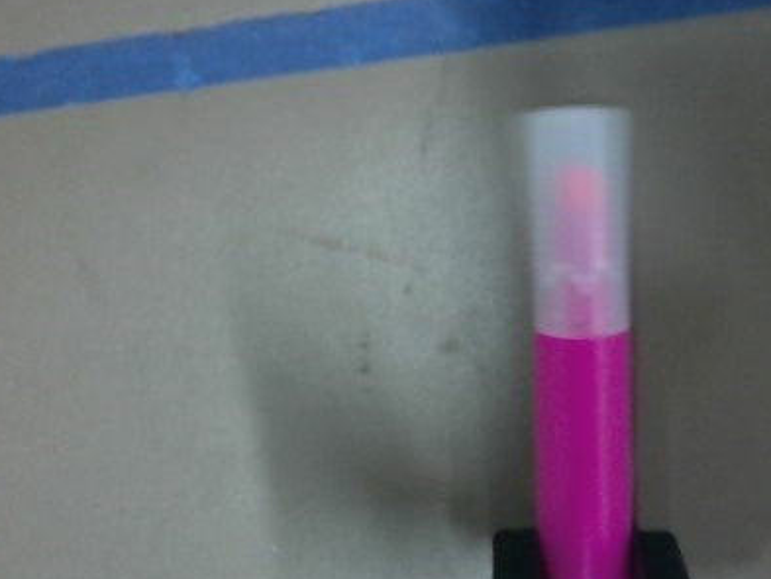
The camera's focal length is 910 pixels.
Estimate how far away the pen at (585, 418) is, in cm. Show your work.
Physical size ~ 1.5 cm
Edges: (537, 419), (631, 418)
Apparent size = sqrt((631 - 537)**2 + (419 - 418)**2) = 94 px
Distance from the camera = focal length * physical size / apparent size = 910 * 1.5 / 94 = 14.5 cm
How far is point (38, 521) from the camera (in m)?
0.163
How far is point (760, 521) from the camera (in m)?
0.157
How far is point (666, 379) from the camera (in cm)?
15.5
